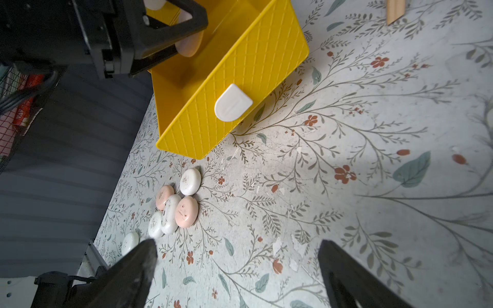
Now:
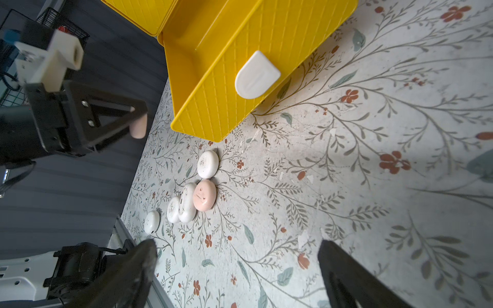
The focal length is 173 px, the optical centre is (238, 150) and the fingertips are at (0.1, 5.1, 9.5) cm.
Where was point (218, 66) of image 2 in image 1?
[200, 95]
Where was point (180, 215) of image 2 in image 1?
[163, 226]
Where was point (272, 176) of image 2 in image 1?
[250, 190]
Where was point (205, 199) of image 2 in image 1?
[186, 216]
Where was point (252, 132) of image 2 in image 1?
[232, 150]
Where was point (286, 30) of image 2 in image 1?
[255, 69]
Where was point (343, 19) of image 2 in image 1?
[300, 61]
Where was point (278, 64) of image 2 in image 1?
[250, 93]
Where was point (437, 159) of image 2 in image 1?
[373, 170]
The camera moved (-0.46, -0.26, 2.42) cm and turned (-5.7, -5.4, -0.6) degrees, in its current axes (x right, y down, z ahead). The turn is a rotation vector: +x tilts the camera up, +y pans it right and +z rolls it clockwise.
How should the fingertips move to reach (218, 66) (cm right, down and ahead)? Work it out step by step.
Match in image 1: (200, 95)
Lens distortion: small, but non-square pixels can throw off triangulation
Depth by eye ≈ 14.2 cm
Right of the camera ≈ -1.7 cm
Down from the camera ≈ -6.4 cm
From the fingertips = (right, down, depth) − fingertips = (-1.7, -6.4, 14.2) − (0.1, 5.1, 9.5) = (-1.8, -11.5, 4.7) cm
Between the fingers? no
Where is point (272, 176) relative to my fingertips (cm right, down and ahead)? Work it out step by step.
Match in image 1: (250, 190)
Lens distortion: small
Without the rotation = (250, 190) rotated by (5.7, 5.4, 0.6) degrees = (266, 173)
Shift in x = 266 − 272 = -6 px, too small to triangulate
Depth by eye ≈ 22.7 cm
Right of the camera ≈ 4.5 cm
Down from the camera ≈ 3.1 cm
From the fingertips = (right, down, depth) − fingertips = (4.5, 3.1, 22.7) − (0.1, 5.1, 9.5) = (4.4, -2.0, 13.2) cm
Between the fingers? no
